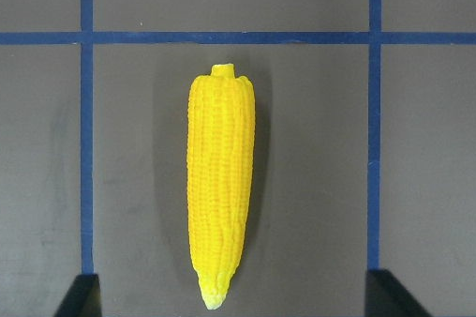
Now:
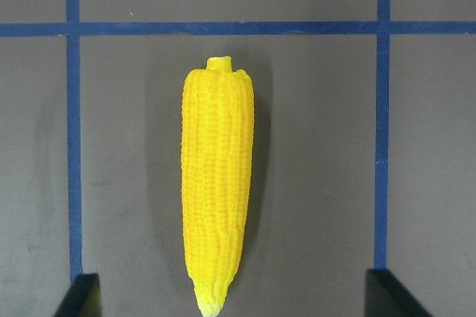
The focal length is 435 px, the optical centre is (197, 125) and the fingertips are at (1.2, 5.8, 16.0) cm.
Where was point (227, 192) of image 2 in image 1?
[230, 189]
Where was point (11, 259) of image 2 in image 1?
[26, 253]
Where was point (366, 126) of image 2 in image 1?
[359, 129]
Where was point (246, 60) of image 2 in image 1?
[248, 67]
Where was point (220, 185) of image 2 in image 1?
[224, 182]
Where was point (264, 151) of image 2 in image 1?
[264, 152]
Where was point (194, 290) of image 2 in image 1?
[198, 281]
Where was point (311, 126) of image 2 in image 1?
[308, 129]
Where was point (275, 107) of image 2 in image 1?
[274, 111]
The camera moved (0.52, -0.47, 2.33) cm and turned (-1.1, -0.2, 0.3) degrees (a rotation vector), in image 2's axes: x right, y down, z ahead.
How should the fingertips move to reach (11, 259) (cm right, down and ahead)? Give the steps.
Match in image 1: (26, 253)
Lens distortion: small
With the camera's turn undone = (26, 253) rotated by (1.1, 0.2, -0.3) degrees = (29, 245)
Shift in x = 29 - 11 = 18 px
Pixels from centre = 29 - 197 = -168 px
Depth = (focal length · move right - pixels from centre · move ahead) / shift = (435 · 0.52 - (-168) · 2.33) / 18 = (226.2 - (-391.44)) / 18 = 617.64 / 18 = 34.3 cm
Right of the camera = (x - centre x) · depth / focal length = (11 - 197) · 34.3 / 435 = -14.7 cm
Down from the camera = (y - centre y) · depth / focal length = (259 - 125) · 34.3 / 435 = 10.6 cm
Offset = (right, down, depth) - fingertips = (-14.7, 10.6, 34.3) - (1.2, 5.8, 16.0) = (-15.9, 4.8, 18.3) cm
Between the fingers? no
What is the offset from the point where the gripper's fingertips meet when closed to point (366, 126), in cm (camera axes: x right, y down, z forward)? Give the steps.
Match in image 1: (359, 129)
Lens distortion: small
With the camera's turn undone = (359, 129) rotated by (1.1, 0.2, -0.3) degrees = (361, 120)
Shift in y = 120 - 126 = -6 px, too small to triangulate
Estimated depth ≈ 33.2 cm
Right of the camera = (x - centre x) · depth / focal length = (366 - 197) · 33.2 / 435 = 12.9 cm
Down from the camera = (y - centre y) · depth / focal length = (126 - 125) · 33.2 / 435 = 0.1 cm
Offset = (right, down, depth) - fingertips = (12.9, 0.1, 33.2) - (1.2, 5.8, 16.0) = (11.7, -5.7, 17.2) cm
Between the fingers? no
